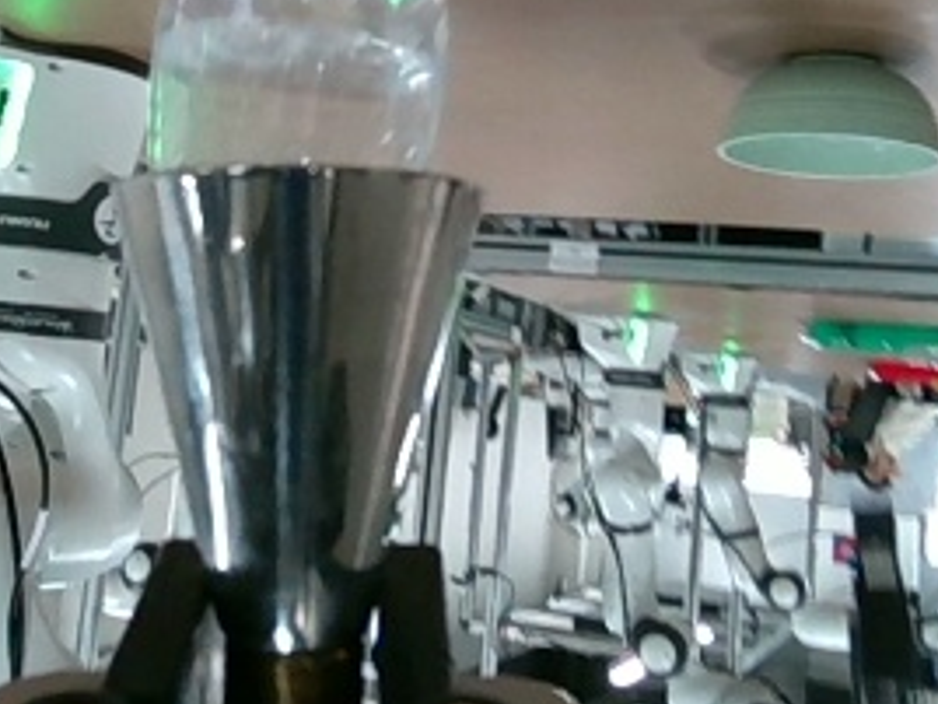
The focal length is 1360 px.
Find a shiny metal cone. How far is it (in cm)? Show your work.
Pixel: (295, 285)
Edge pixels: (297, 169), (297, 649)
Apparent size = 649 − 169 = 480 px
Physical size ≈ 4.8 cm
Depth = focal length × physical size / apparent size = 1360 × 4.8 / 480 = 13.6 cm
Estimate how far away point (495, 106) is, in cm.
105.2
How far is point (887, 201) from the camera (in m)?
1.276
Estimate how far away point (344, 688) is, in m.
0.136
